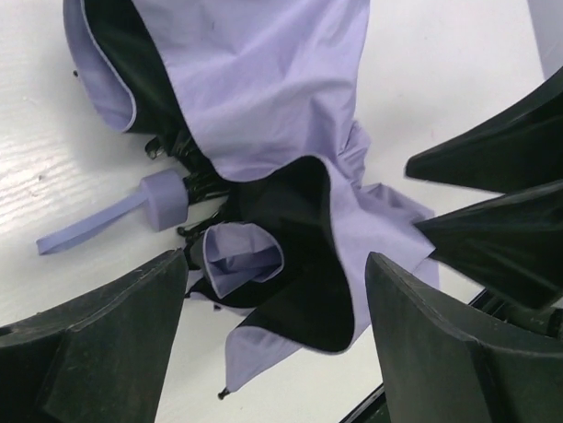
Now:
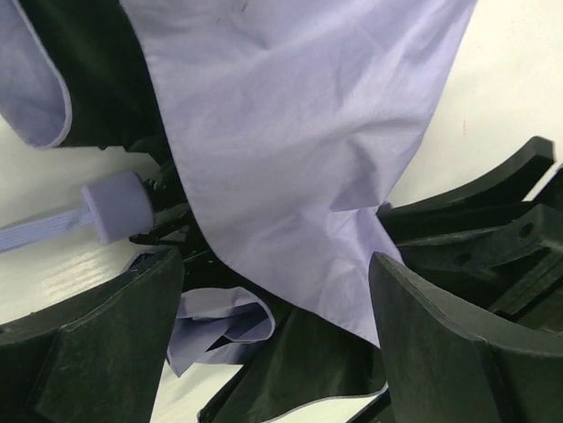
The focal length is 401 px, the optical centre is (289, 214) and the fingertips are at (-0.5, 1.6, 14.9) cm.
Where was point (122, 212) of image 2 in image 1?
[169, 202]
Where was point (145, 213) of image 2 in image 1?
[184, 203]
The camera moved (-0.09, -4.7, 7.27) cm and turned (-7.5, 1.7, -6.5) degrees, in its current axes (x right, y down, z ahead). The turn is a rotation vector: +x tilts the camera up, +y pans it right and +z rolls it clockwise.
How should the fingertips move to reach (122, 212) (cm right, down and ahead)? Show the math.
Same point in image 1: (169, 202)
Lens distortion: small
With the camera's turn undone = (169, 202) rotated by (7.5, -1.7, 6.5) degrees = (159, 134)
Disparity in y = 134 - 212 = -78 px
Pixels from centre = 134 - 214 = -80 px
Depth = (focal length · move down - pixels from centre · move ahead) / disparity = (401 · (-4.7) - (-80) · 7.27) / (-78) = (-1884.7 - (-581.6)) / (-78) = -1303.1 / (-78) = 16.7 cm
Right of the camera = (x - centre x) · depth / focal length = (122 - 289) · 16.7 / 401 = -7.0 cm
Down from the camera = (y - centre y) · depth / focal length = (212 - 214) · 16.7 / 401 = -0.1 cm
Offset = (right, down, depth) - fingertips = (-7.0, -0.1, 16.7) - (-0.5, 1.6, 14.9) = (-6.5, -1.7, 1.8) cm
If I closed now, would that point be between the fingertips? no
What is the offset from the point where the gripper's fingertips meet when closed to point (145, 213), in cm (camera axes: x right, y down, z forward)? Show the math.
Same point in image 1: (184, 203)
Lens distortion: small
With the camera's turn undone = (184, 203) rotated by (7.5, -1.7, 6.5) degrees = (175, 137)
Disparity in y = 137 - 213 = -76 px
Pixels from centre = 137 - 214 = -77 px
Depth = (focal length · move down - pixels from centre · move ahead) / disparity = (401 · (-4.7) - (-77) · 7.27) / (-76) = (-1884.7 - (-559.79)) / (-76) = -1324.91 / (-76) = 17.4 cm
Right of the camera = (x - centre x) · depth / focal length = (145 - 289) · 17.4 / 401 = -6.2 cm
Down from the camera = (y - centre y) · depth / focal length = (213 - 214) · 17.4 / 401 = 0.0 cm
Offset = (right, down, depth) - fingertips = (-6.2, 0.0, 17.4) - (-0.5, 1.6, 14.9) = (-5.7, -1.6, 2.5) cm
If I closed now, would that point be between the fingertips? no
